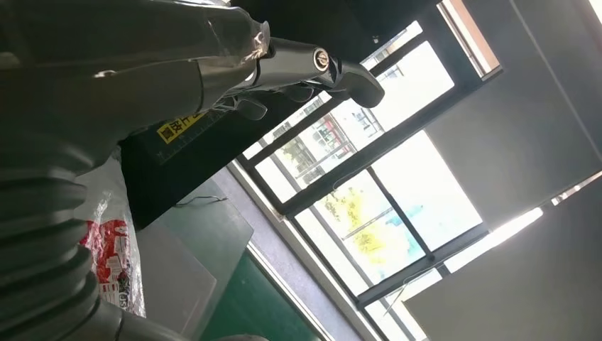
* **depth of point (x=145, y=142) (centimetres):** 43.1
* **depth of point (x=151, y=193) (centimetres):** 46.0
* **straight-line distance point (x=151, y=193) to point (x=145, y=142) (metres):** 0.080
